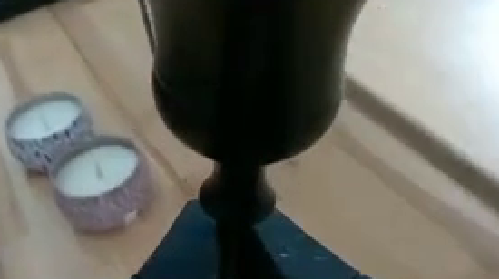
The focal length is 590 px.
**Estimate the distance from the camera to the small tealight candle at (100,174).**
367 millimetres

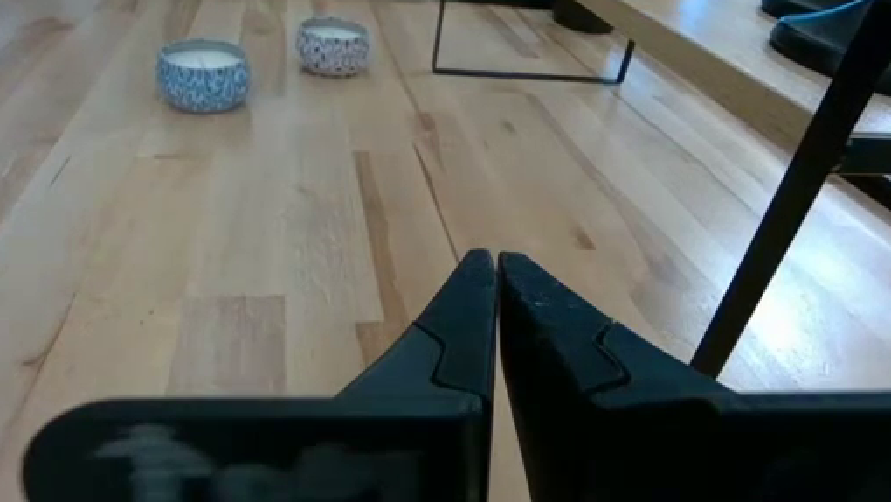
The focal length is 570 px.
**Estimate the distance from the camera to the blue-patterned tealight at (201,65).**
381 millimetres

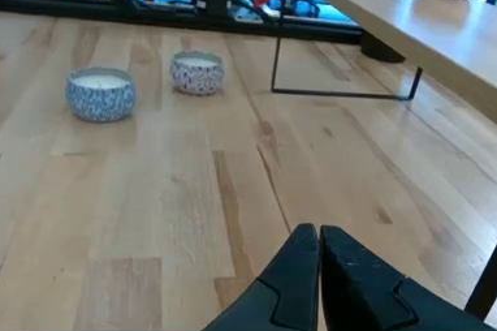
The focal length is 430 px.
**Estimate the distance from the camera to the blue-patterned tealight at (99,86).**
382 millimetres

